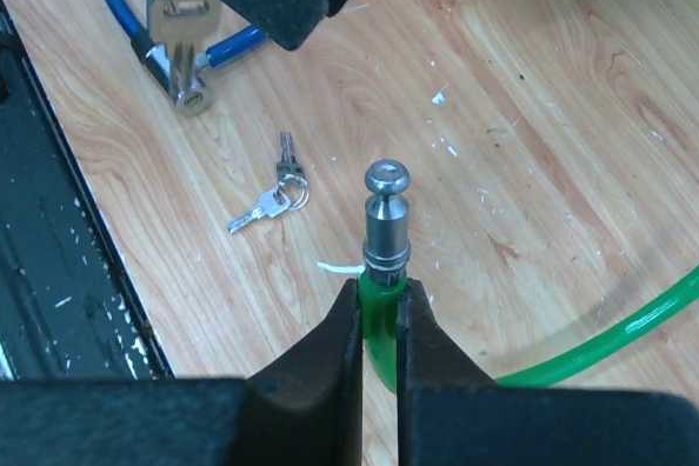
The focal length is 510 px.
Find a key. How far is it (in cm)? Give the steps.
Location: (272, 205)
Endpoints: (227, 227), (286, 195)
Span in pixels = √((286 - 227)² + (227 - 195)²) = 67 px
True span ≈ 4.0 cm
Depth = focal length · true span / span in pixels = 510 · 4.0 / 67 = 30.4 cm
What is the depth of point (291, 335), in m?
0.289
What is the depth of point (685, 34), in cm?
39.7
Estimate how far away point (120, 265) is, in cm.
29.2
